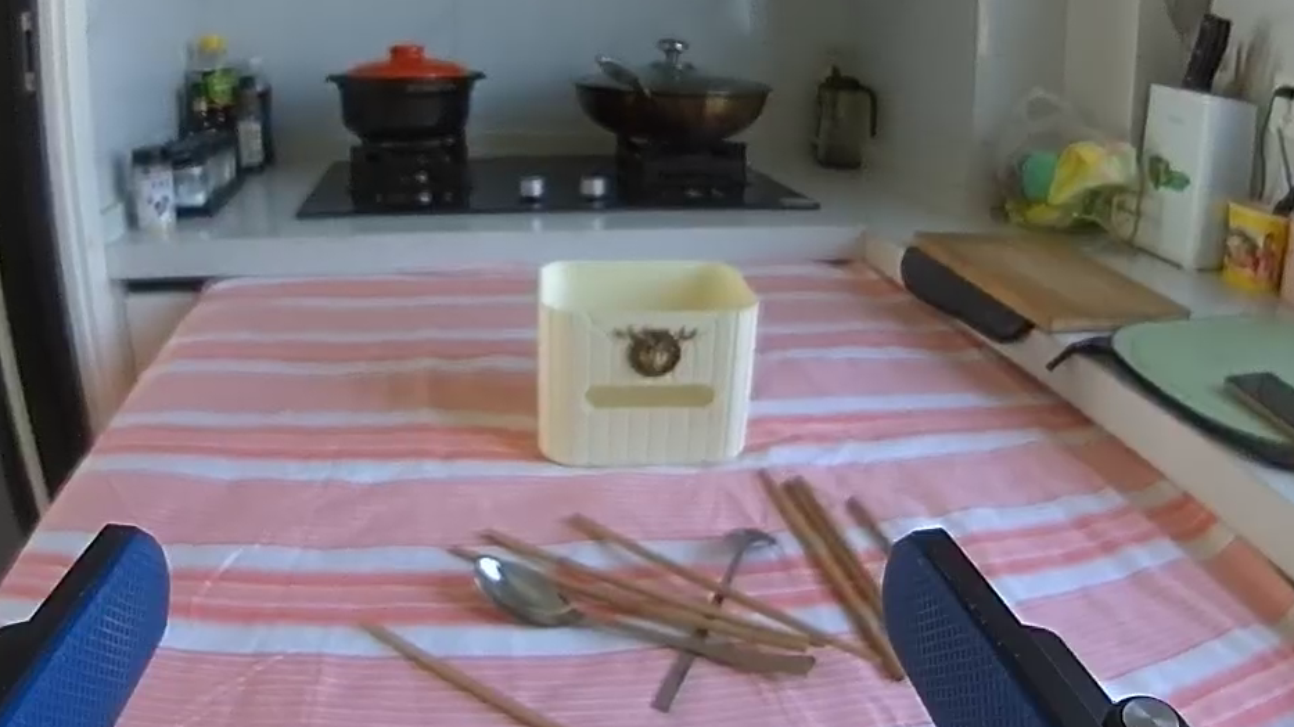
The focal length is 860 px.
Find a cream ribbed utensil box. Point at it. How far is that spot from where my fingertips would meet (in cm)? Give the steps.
Where the fingertips would meet: pixel (518, 514), depth ≈ 13.1 cm
Cream ribbed utensil box: pixel (639, 345), depth ≈ 60.9 cm
Forward = object depth - fingertip depth = 60.9 - 13.1 = 47.8 cm
Right of the fingertips ≈ 8.6 cm
Down from the fingertips ≈ 0.4 cm
Distance = sqrt(forward^2 + right^2 + down^2) = sqrt(47.8^2 + 8.6^2 + 0.4^2) = 48.6 cm
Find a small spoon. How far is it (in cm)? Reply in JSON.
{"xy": [516, 589], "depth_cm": 47.7}
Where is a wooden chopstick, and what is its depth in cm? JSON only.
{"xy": [524, 715], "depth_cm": 39.5}
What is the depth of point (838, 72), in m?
1.512
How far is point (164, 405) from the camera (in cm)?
71.6
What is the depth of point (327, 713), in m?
0.391
